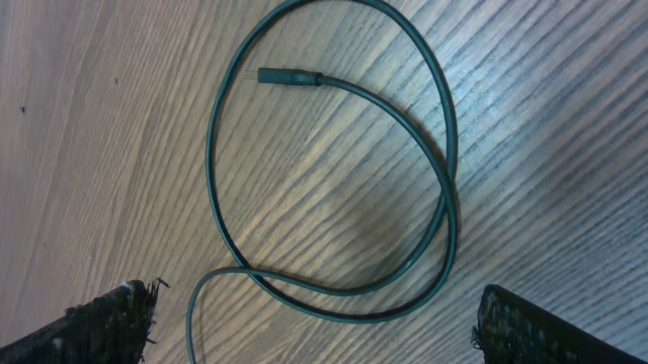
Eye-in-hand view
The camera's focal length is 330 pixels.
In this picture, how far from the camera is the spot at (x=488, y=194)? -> 0.140 m
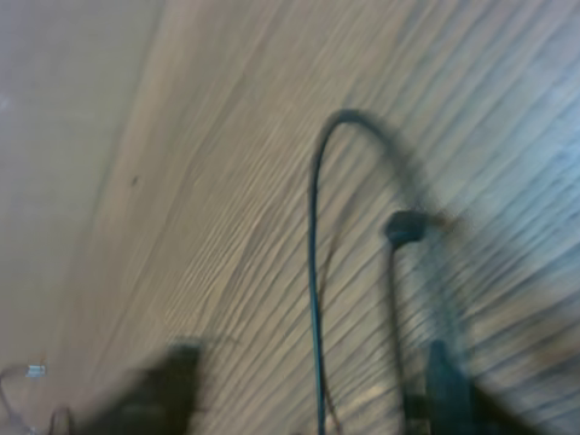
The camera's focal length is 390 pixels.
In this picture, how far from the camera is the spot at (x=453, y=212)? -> 0.159 m
